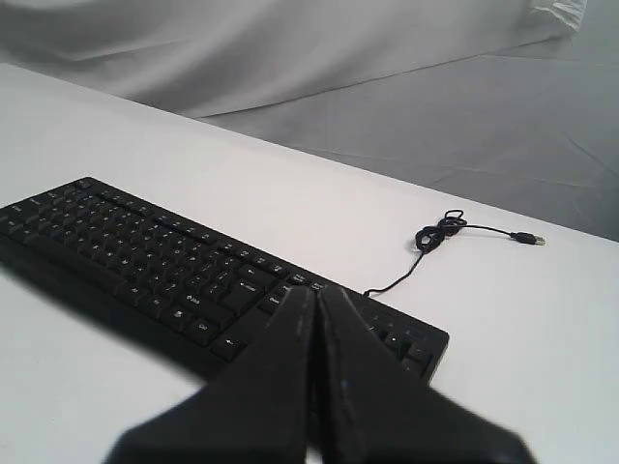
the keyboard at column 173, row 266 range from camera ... 422 mm
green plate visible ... N
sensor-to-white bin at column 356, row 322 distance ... not in view
